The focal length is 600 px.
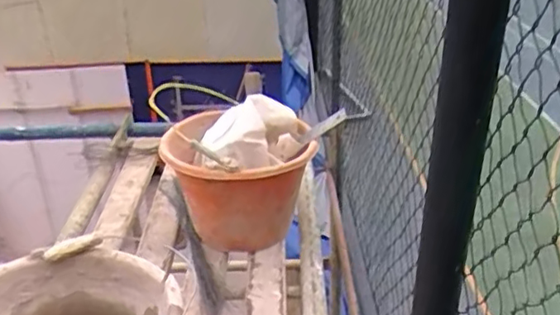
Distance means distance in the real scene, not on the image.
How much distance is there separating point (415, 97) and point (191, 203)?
0.615 m

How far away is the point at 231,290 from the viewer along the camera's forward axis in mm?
1032

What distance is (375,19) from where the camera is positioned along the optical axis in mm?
1935

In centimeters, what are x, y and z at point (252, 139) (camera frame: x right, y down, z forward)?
(-5.0, -3.4, 110.1)

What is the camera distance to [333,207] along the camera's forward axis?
5.723ft

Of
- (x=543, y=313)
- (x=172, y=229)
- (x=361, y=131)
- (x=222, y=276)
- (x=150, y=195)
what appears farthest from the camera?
(x=361, y=131)

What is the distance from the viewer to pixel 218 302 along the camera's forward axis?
1006 millimetres

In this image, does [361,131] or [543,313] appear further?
[361,131]

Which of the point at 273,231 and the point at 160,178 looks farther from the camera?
the point at 160,178

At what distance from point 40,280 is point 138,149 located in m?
0.721

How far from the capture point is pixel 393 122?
5.595 feet

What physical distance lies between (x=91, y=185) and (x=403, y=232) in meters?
0.831

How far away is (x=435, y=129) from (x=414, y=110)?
0.166 m

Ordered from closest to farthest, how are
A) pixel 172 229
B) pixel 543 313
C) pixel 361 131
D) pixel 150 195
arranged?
pixel 543 313 < pixel 172 229 < pixel 150 195 < pixel 361 131

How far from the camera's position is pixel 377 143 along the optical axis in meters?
1.930

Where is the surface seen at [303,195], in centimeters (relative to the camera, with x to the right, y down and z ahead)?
(5.2, 8.2, 128.7)

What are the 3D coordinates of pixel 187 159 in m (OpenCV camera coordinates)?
(-0.169, 0.005, 1.090)

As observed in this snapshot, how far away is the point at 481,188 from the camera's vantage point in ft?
3.375

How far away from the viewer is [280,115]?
3.740 ft

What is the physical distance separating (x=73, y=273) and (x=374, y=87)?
53.48 inches

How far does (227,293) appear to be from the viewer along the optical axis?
1027 millimetres

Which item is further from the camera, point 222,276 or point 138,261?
point 222,276

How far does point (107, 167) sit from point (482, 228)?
2.776 ft
